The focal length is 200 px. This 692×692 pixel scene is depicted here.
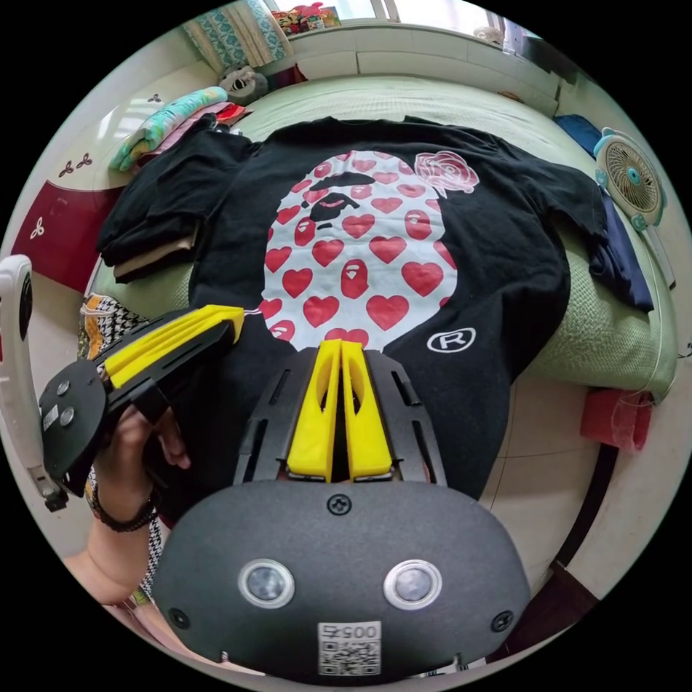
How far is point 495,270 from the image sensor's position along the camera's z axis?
201 millimetres

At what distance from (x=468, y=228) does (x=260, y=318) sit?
313mm

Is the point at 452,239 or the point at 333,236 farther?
the point at 333,236

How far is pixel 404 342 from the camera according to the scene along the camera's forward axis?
8.03 inches

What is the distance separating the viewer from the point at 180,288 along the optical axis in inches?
12.82

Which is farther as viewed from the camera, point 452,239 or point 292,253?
point 292,253

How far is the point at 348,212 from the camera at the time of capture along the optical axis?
0.852ft

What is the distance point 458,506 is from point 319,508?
0.039 m

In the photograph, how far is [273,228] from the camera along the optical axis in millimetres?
289

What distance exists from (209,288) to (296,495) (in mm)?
381

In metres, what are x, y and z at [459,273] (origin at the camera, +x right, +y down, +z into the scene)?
(0.135, -0.087, 0.213)

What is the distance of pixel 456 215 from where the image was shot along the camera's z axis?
0.739 ft

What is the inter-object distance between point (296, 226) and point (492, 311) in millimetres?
288

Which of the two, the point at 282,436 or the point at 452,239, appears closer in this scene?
the point at 282,436

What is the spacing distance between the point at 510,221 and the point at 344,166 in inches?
11.65

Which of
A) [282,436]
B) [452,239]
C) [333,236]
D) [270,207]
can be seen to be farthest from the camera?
[270,207]

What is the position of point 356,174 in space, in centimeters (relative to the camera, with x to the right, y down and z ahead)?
(1.7, -30.0, 28.3)

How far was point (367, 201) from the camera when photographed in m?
0.259

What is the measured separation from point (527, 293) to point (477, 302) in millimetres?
59

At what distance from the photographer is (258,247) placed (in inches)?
11.46

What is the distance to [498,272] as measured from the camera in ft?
0.655

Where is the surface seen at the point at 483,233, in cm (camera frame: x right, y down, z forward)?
(18.4, -15.2, 21.2)

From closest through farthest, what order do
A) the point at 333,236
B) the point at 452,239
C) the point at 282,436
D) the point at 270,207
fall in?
the point at 282,436, the point at 452,239, the point at 333,236, the point at 270,207
